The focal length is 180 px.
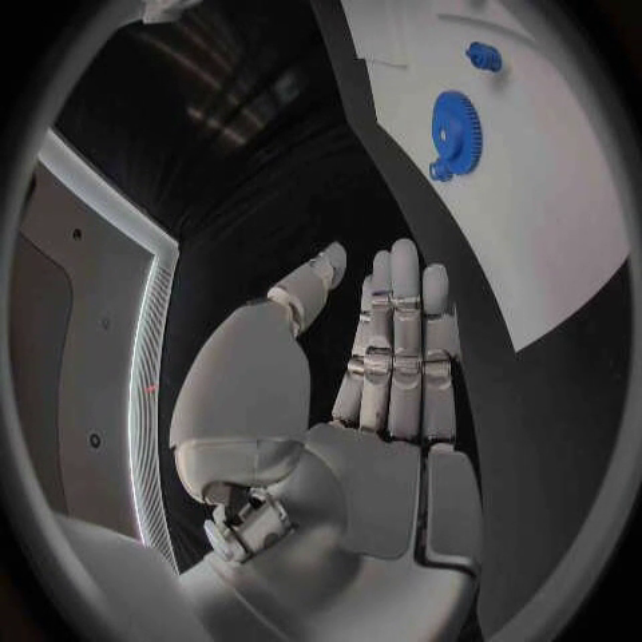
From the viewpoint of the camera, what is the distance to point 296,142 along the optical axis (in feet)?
3.31

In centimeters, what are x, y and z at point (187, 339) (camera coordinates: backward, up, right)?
(-98.1, -9.2, -87.1)

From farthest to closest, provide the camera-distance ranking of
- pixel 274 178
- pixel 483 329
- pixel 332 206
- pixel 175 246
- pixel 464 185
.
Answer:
pixel 175 246
pixel 274 178
pixel 332 206
pixel 483 329
pixel 464 185

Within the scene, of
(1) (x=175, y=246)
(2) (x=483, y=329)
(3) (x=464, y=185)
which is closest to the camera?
(3) (x=464, y=185)

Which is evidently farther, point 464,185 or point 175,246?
point 175,246

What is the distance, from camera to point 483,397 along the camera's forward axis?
207 millimetres

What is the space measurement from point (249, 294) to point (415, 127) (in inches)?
33.25

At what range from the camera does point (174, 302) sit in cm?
115.3

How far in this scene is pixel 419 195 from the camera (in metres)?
0.24

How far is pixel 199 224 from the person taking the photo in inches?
50.14

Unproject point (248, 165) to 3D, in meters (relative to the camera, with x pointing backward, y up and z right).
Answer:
(-1.049, 0.879, -0.535)

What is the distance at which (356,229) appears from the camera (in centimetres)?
73.7

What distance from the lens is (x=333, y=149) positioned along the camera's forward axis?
91.3cm

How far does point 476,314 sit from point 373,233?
59.0 cm

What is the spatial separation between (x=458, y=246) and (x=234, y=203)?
137.9 centimetres

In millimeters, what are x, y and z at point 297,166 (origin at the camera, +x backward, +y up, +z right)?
(-978, 767, -165)

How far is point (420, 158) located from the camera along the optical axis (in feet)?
0.61

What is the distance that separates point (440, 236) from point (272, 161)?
50.75 inches

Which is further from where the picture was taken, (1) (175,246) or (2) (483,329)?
(1) (175,246)

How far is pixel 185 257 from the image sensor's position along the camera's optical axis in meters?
1.24

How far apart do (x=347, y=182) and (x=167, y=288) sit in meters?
1.50

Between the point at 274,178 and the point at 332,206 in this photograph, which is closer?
the point at 332,206

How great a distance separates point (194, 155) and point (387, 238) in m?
1.28
